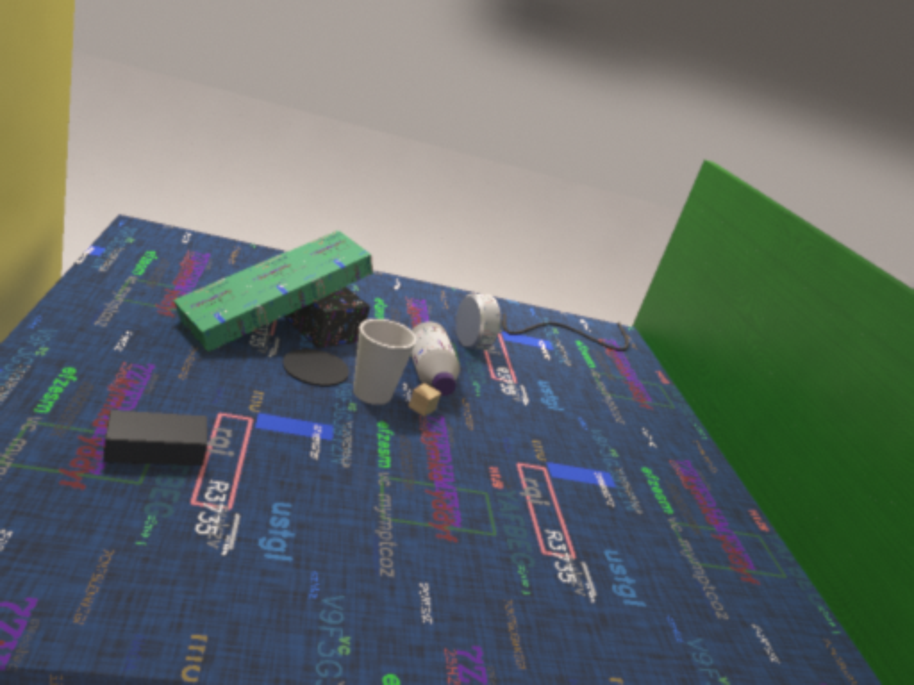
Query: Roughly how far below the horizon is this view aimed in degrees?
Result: around 26°
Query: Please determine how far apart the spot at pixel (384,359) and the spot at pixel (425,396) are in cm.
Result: around 7.8 centimetres
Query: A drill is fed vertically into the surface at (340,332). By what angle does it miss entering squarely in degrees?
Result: around 90°
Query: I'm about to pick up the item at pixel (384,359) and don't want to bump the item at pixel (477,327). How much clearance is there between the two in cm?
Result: around 18.2 centimetres
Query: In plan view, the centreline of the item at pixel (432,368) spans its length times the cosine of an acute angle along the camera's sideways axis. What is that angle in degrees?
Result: around 77°
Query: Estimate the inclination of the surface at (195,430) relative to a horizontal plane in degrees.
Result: around 0°
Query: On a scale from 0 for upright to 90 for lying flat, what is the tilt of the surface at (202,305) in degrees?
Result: around 68°
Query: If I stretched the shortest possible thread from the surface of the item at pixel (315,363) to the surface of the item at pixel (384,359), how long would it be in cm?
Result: around 1.4 centimetres
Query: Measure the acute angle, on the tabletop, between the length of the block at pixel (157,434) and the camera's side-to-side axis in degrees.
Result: around 17°
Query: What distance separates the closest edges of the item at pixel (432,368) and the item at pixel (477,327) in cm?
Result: around 5.3 centimetres
